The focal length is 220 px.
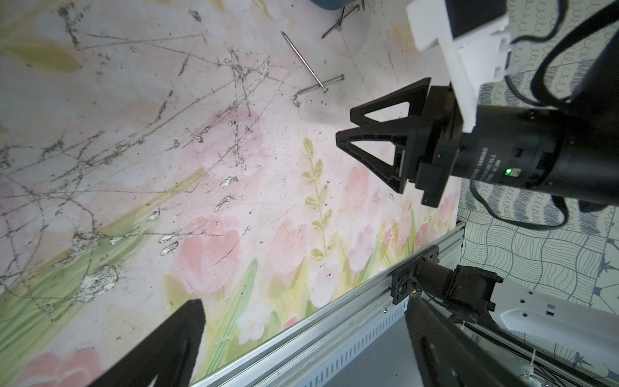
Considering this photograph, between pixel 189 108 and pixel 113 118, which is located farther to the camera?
pixel 189 108

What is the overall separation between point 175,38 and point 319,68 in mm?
148

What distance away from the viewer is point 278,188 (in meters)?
0.245

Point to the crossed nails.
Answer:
(311,71)

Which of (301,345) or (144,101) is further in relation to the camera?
(301,345)

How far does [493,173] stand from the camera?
6.47 inches

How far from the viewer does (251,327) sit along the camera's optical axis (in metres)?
0.251

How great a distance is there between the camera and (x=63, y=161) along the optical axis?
0.464 feet

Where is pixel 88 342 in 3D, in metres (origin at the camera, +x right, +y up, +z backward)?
(-0.163, -0.108, -0.162)

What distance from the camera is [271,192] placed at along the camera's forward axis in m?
0.240

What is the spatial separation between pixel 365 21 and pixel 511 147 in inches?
9.28

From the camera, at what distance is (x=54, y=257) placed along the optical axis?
0.145 meters

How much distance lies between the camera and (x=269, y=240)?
247mm

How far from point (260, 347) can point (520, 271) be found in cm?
72.6

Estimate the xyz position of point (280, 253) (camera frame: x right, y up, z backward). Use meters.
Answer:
(-0.029, -0.072, -0.260)

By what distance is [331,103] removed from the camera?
275 mm

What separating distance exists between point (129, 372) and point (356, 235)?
0.315 meters

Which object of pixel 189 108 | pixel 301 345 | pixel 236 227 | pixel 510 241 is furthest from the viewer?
pixel 510 241
